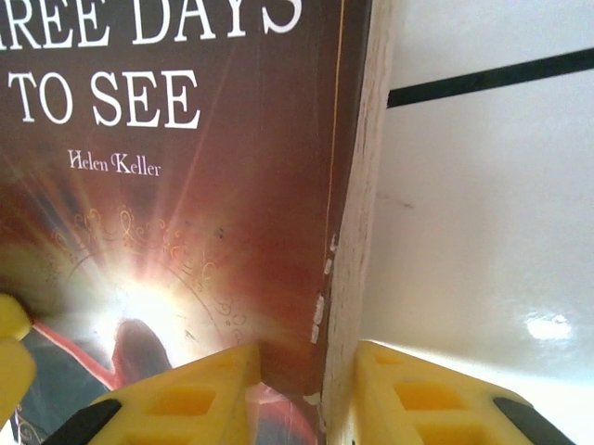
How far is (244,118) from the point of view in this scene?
2.98 inches

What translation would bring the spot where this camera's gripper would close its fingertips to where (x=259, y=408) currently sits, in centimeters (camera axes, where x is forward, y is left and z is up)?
(0.2, 1.2, -1.3)

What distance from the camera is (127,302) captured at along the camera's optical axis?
0.107 m

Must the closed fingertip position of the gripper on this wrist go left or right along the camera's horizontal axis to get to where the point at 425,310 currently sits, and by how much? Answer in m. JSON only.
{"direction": "right", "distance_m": 0.031}

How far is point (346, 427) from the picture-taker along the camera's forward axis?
0.288 feet

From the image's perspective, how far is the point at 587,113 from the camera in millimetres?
72

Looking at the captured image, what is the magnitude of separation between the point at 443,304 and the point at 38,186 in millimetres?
119

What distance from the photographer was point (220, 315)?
9.3 centimetres

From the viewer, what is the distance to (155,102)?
8.4 centimetres

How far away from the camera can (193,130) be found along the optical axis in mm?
81

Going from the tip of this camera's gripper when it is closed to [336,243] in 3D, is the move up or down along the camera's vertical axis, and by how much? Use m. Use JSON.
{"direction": "up", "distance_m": 0.031}

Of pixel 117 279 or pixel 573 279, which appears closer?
pixel 573 279

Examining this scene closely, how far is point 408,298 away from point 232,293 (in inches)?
1.76

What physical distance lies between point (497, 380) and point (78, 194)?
0.404 ft

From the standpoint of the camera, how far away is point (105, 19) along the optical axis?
0.271 ft

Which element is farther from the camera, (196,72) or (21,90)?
(21,90)

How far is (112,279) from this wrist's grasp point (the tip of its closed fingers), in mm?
61

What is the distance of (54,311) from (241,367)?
86 mm

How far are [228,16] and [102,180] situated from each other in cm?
5.5

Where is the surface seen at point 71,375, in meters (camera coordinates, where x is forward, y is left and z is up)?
(0.131, 0.081, -0.054)

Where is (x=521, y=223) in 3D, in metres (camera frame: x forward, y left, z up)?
(0.081, -0.050, 0.001)

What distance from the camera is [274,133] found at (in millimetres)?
74

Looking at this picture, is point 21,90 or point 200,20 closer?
point 200,20

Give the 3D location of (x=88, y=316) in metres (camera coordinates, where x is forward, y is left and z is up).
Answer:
(0.117, 0.067, -0.029)

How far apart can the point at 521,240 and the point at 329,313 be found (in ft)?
0.152
